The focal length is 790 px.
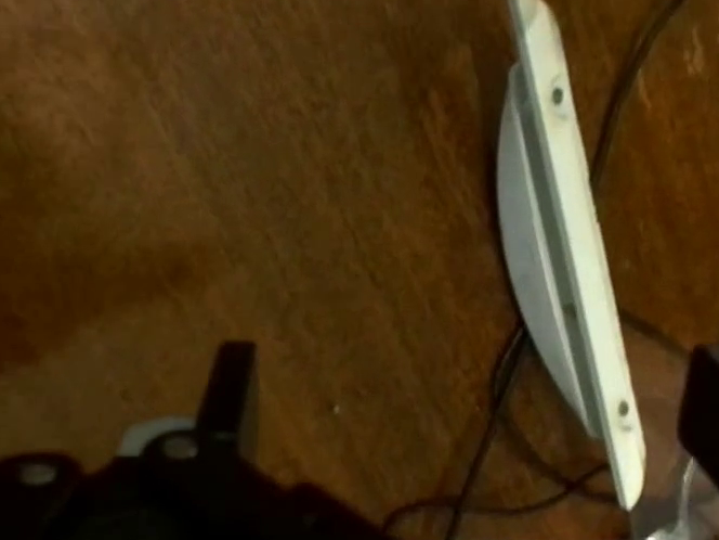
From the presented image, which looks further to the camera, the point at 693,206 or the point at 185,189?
the point at 693,206

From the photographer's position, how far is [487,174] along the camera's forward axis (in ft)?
1.02

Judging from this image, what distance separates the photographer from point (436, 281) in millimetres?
304

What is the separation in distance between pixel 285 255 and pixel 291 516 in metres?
0.18

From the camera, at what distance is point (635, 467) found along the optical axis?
1.011 feet

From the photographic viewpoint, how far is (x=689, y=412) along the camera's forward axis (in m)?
0.16

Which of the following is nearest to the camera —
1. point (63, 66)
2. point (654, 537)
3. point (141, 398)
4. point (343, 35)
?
point (63, 66)

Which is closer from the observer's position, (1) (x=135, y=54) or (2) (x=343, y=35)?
(1) (x=135, y=54)

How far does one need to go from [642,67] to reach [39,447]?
0.912 feet

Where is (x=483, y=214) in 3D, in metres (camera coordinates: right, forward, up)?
(0.048, 0.311, 0.021)

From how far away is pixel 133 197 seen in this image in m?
0.24

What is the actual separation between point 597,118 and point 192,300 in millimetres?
185

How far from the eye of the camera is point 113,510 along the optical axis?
108 mm

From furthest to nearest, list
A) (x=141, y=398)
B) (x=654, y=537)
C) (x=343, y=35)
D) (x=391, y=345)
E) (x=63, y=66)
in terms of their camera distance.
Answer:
(x=654, y=537), (x=391, y=345), (x=343, y=35), (x=141, y=398), (x=63, y=66)

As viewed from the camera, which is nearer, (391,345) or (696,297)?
(391,345)

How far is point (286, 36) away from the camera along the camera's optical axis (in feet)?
0.87

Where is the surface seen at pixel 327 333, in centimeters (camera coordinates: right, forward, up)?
(-1.2, 28.3, -2.3)

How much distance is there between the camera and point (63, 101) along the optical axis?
0.760ft

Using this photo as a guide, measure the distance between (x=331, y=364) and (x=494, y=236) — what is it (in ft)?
0.28

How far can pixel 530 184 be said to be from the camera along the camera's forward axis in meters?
0.29

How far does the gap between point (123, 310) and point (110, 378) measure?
0.02 metres

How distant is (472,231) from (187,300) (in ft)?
0.38

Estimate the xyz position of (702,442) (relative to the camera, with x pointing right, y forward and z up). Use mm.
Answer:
(65, 155, -33)
